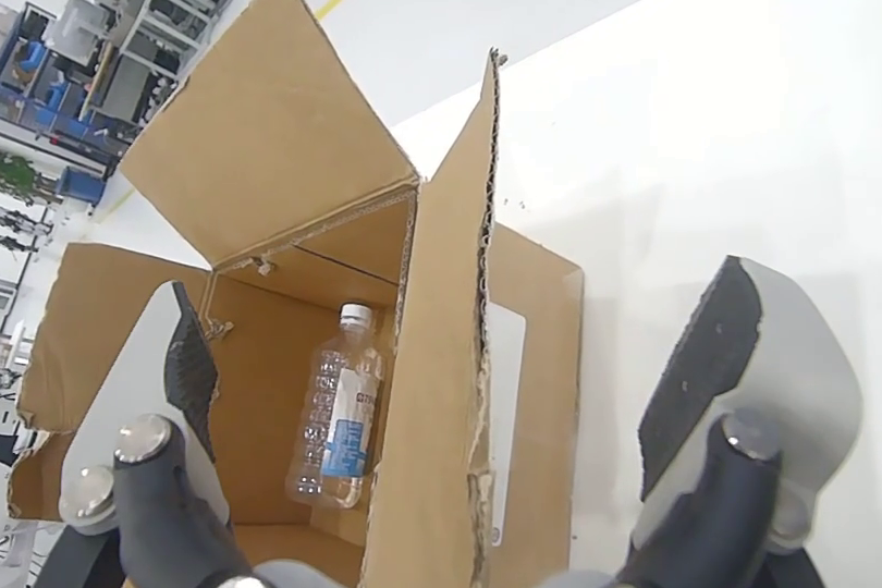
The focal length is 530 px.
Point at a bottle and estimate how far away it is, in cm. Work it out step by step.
Position in the image: (347, 367)
Endpoints: (321, 503), (360, 305)
Size in the image = √((360 - 321)² + (503 - 305)²) = 202 px
Physical size ≈ 17.6 cm
Distance = focal length × physical size / size in the image = 530 × 17.6 / 202 = 46.2 cm
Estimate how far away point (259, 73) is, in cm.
28.0
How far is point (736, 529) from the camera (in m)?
0.066
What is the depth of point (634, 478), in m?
0.312
